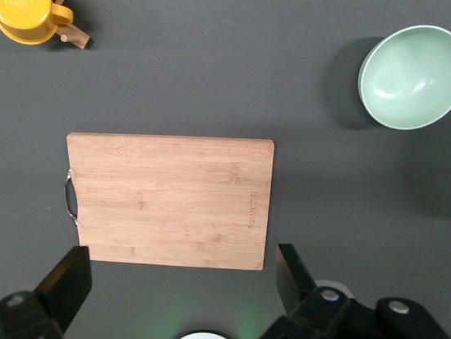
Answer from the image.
what is distance of the bowl at x=412, y=73 to the camera
1) 0.45 m 2) 0.78 m 3) 1.34 m 4) 2.31 m
Answer:
1
Width of the cutting board at x=181, y=201 please.
1) 0.32 m 2) 0.70 m 3) 0.15 m
Answer:
1
